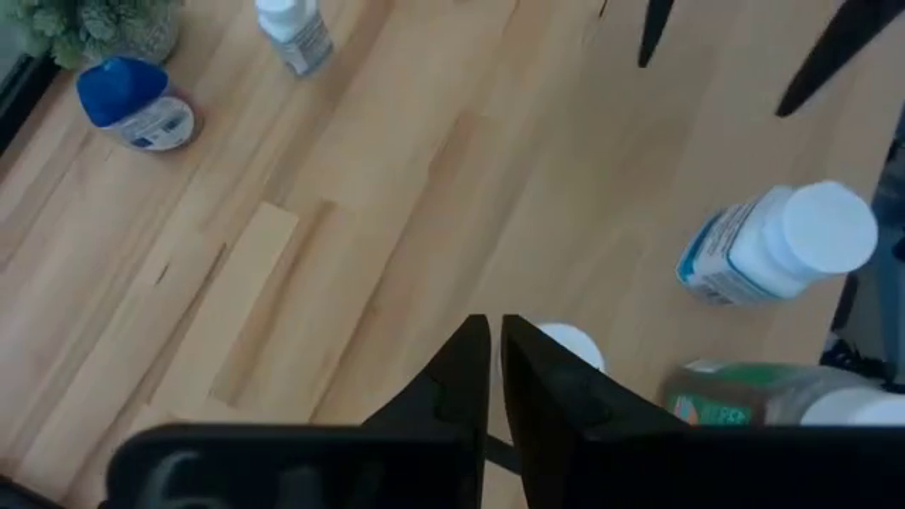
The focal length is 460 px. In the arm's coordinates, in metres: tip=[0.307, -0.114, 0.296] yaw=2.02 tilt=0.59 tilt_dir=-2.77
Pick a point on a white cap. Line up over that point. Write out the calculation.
White cap: at (822, 226)
Spot straight below the gripper: (452, 363)
Error right in the picture ≈ 0.154 m
Error up in the picture ≈ 0.052 m
Picture right, in the arm's axes = (cos(yaw), sin(yaw)) = (cos(2.02), sin(2.02)) = (-0.434, 0.901)
Picture up, in the arm's axes = (-sin(yaw), cos(yaw)) = (-0.901, -0.434)
Move = error right · picture right + error up · picture up = 0.154 · (-0.434, 0.901) + 0.052 · (-0.901, -0.434) = (-0.114, 0.116) m
Goal = tip + move = (0.307, -0.114) + (-0.114, 0.116) = (0.193, 0.002) m
Length of the move = √((-0.114)² + 0.116²) = 0.163 m
Lined up before the move (within 0.02 m)? 0.163 ≥ 0.02, so no
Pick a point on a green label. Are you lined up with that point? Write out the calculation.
Green label: at (699, 410)
Spot straight below the gripper: (452, 363)
Error right in the picture ≈ 0.108 m
Error up in the picture ≈ -0.027 m
Picture right, in the arm's axes = (cos(yaw), sin(yaw)) = (cos(2.02), sin(2.02)) = (-0.434, 0.901)
Picture up, in the arm's axes = (-sin(yaw), cos(yaw)) = (-0.901, -0.434)
Move = error right · picture right + error up · picture up = 0.108 · (-0.434, 0.901) + (-0.027) · (-0.901, -0.434) = (-0.023, 0.109) m
Goal = tip + move = (0.307, -0.114) + (-0.023, 0.109) = (0.284, -0.005) m
Length of the move = √((-0.023)² + 0.109²) = 0.111 m
Lined up (within 0.02 m)? 0.111 ≥ 0.02, so no
